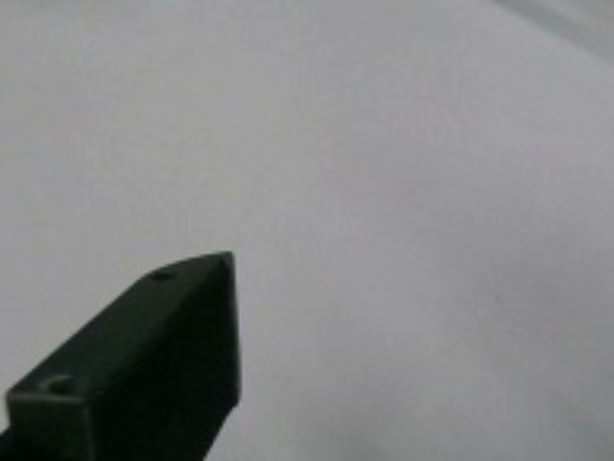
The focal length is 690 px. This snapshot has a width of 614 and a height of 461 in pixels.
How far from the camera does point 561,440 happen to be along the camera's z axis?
122 millimetres

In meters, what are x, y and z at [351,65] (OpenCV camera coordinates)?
(0.014, -0.050, 0.209)

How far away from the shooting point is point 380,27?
219 mm

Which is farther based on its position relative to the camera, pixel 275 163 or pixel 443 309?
pixel 275 163

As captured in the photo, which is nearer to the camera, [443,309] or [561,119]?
[443,309]

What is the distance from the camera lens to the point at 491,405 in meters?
0.13

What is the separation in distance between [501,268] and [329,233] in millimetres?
43

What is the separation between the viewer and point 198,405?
86 mm

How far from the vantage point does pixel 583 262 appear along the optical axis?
0.14 meters

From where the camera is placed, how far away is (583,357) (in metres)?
0.13

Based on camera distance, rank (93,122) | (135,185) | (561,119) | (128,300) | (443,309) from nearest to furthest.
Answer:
1. (128,300)
2. (443,309)
3. (561,119)
4. (135,185)
5. (93,122)

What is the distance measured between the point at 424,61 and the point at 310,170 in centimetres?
5.1

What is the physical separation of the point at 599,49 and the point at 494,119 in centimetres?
4.1

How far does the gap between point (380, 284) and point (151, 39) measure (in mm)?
133

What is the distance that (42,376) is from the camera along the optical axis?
70 mm

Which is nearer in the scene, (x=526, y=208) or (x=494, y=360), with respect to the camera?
(x=494, y=360)

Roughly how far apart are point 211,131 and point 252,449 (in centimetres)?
9.8

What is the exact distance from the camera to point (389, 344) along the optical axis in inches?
5.72

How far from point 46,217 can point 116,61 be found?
0.07 metres

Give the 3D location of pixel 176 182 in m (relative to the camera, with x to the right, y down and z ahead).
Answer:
(-0.034, -0.013, 0.194)

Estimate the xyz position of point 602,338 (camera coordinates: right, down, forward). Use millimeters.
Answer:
(60, 22, 133)

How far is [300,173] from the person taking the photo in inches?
7.27

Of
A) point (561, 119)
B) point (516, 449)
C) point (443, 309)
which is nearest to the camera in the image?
point (516, 449)
